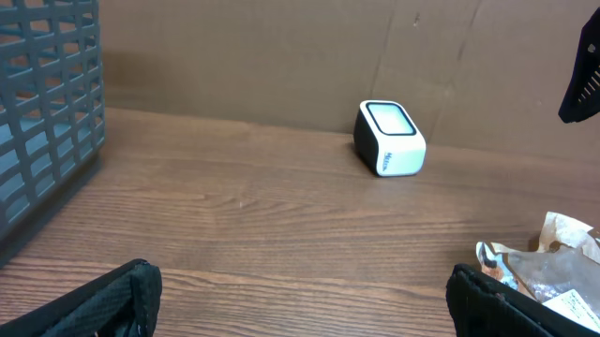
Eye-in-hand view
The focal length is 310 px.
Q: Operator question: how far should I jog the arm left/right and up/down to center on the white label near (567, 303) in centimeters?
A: right by 23.4 / down by 14.9
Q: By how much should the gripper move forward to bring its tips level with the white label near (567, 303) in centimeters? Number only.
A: 11.5
